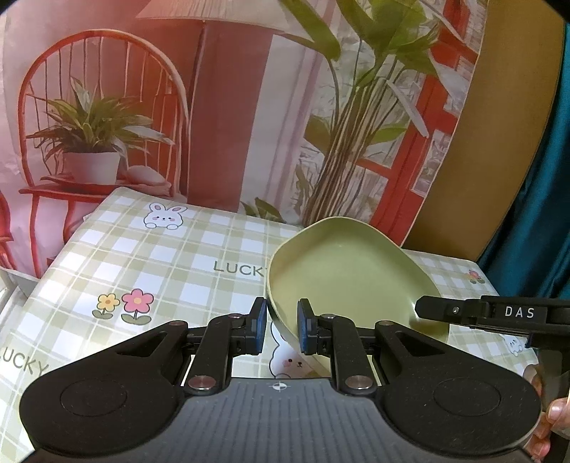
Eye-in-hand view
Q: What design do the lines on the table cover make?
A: A checked grid
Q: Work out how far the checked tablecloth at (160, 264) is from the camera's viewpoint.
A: 35.9 centimetres.
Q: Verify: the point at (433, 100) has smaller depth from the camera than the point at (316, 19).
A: No.
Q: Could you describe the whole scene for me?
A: A black two-fingered gripper is holding a smooth cream-coloured oval dish above a table with a pale, grid-patterned cover. Behind the table are a pink wall, a red chair with a potted plant on it, and a tall leafy plant. A teal curtain hangs at the right, and part of a hand shows at the right edge.
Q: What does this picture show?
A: It shows a black gripper holding a pale oval dish over a covered table, with plants and a red chair in the background.
